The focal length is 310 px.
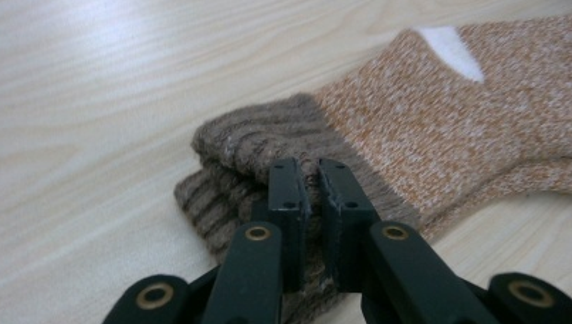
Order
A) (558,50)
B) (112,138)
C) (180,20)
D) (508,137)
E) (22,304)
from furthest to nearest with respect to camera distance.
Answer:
1. (558,50)
2. (180,20)
3. (508,137)
4. (112,138)
5. (22,304)

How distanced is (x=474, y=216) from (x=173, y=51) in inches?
7.85

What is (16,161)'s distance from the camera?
0.484 feet

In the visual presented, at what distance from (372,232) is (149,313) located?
48 millimetres

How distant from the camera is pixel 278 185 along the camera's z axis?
8.9 cm

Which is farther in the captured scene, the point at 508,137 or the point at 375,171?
the point at 508,137

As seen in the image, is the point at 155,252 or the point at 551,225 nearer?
the point at 155,252

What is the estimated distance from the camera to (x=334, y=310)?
11.7cm

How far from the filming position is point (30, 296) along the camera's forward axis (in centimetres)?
12.2

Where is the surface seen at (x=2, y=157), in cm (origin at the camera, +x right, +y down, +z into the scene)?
(-13.9, -0.2, 14.8)

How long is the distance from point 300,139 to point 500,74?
15.8 centimetres

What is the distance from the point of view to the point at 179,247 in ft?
0.447

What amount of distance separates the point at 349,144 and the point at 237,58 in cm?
9.0

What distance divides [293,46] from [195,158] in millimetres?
103

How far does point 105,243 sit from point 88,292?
20mm

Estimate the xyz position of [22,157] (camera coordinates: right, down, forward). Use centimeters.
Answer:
(-13.0, -0.2, 14.9)

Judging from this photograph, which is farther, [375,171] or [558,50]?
[558,50]

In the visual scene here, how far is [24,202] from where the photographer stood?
139 mm

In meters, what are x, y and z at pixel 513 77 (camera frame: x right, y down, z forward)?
(0.157, -0.058, 0.213)

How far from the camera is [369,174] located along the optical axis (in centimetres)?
15.9

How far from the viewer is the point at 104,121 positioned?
163 millimetres

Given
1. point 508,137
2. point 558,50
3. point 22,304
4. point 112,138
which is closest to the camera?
point 22,304

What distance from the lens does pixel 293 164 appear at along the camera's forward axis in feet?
0.342
